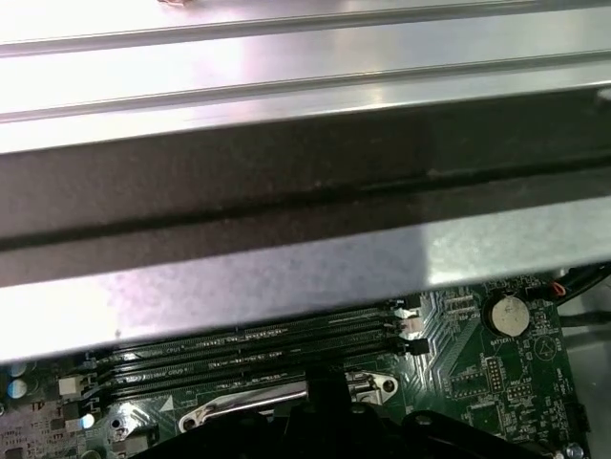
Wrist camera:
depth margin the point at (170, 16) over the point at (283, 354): 37 millimeters
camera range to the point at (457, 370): 186 millimeters
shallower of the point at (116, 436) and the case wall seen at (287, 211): the case wall seen at (287, 211)
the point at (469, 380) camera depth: 186 millimeters
